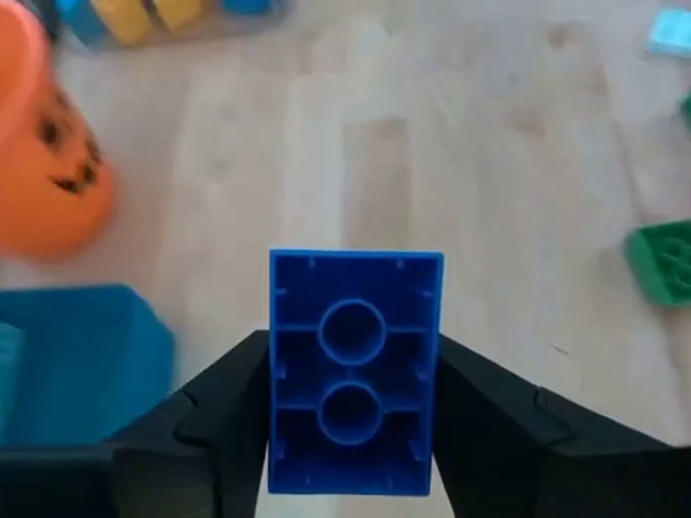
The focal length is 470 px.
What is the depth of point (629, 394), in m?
0.26
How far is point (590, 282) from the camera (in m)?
0.28
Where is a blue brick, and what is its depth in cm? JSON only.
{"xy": [353, 366], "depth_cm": 9.0}
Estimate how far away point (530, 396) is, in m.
0.07
